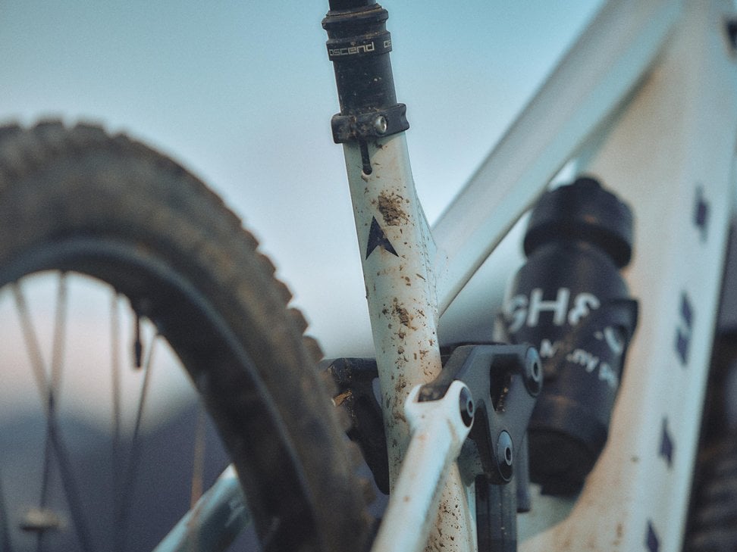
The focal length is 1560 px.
Input: how wide the black water bottle at (573, 325) is in m?
Output: approx. 0.073 m
Input: Roughly how far is the linkage pivot bolt at (505, 455) from the black water bottle at (573, 325) in the actual scene in m?
Output: approx. 0.166 m
Input: How far from the camera would you say the black water bottle at (573, 325) is in m?
Output: approx. 0.887 m
Input: How big is the black water bottle at (573, 325) along its longest side in m?
Output: approx. 0.182 m
